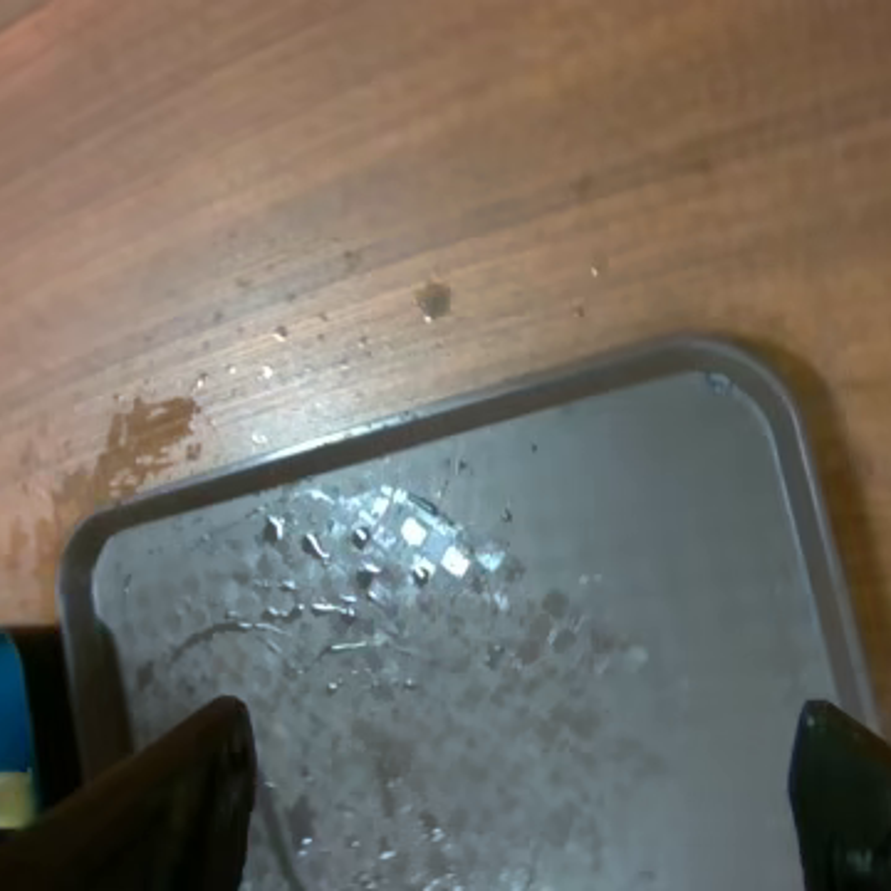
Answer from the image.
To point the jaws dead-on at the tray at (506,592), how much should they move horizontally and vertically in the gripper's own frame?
0.9 centimeters to the left and 13.5 centimeters down

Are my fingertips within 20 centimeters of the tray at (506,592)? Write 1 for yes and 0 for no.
0

